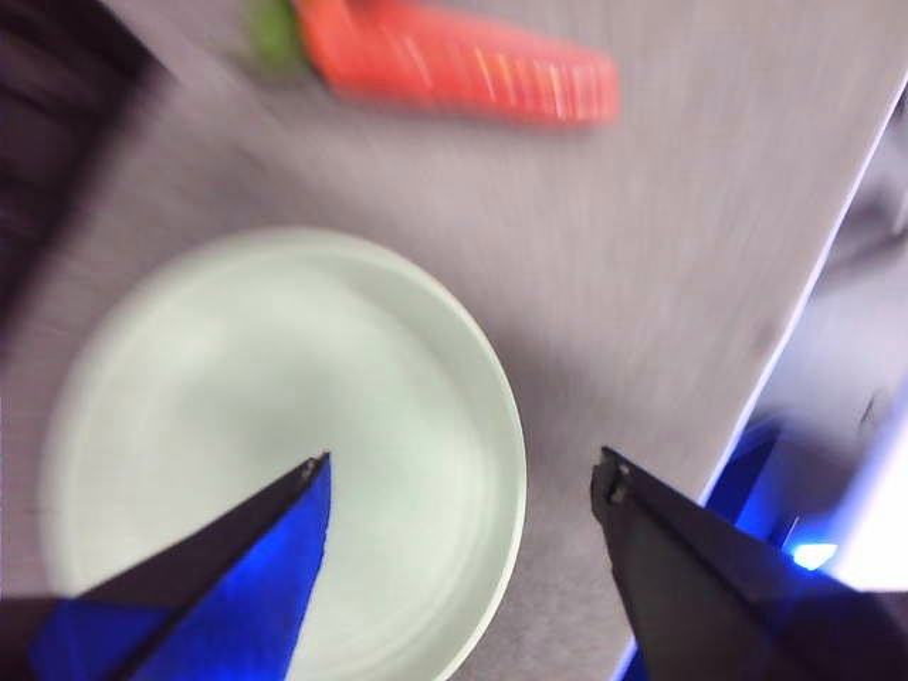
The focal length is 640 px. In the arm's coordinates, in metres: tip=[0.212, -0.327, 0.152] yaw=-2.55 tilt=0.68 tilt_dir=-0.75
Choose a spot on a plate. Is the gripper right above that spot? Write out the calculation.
Plate: at (268, 426)
Going straight down, the gripper lands at: (529, 506)
Offset right in the image ≈ -0.113 m
Offset up in the image ≈ 0.036 m
Image right, in the arm's axes = (cos(yaw), sin(yaw)) = (cos(-2.55), sin(-2.55)) = (-0.830, -0.558)
Image up, in the arm's axes = (-sin(yaw), cos(yaw)) = (0.558, -0.830)
Move = offset right * image right + offset up * image up = -0.113 * (-0.830, -0.558) + 0.036 * (0.558, -0.830) = (0.114, 0.033) m
Goal = tip + move = (0.212, -0.327) + (0.114, 0.033) = (0.326, -0.294) m
Length of the move = sqrt(0.114^2 + 0.033^2) = 0.119 m
Lined up (within 0.02 m)? 0.119 >= 0.02, so no
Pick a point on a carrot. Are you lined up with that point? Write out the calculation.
Carrot: at (454, 64)
Going straight down, the gripper lands at: (529, 506)
Offset right in the image ≈ -0.021 m
Offset up in the image ≈ 0.186 m
Image right, in the arm's axes = (cos(yaw), sin(yaw)) = (cos(-2.55), sin(-2.55)) = (-0.830, -0.558)
Image up, in the arm's axes = (-sin(yaw), cos(yaw)) = (0.558, -0.830)
Move = offset right * image right + offset up * image up = -0.021 * (-0.830, -0.558) + 0.186 * (0.558, -0.830) = (0.121, -0.143) m
Goal = tip + move = (0.212, -0.327) + (0.121, -0.143) = (0.333, -0.470) m
Length of the move = sqrt(0.121^2 + (-0.143)^2) = 0.187 m
Lined up (within 0.02 m)? 0.187 >= 0.02, so no
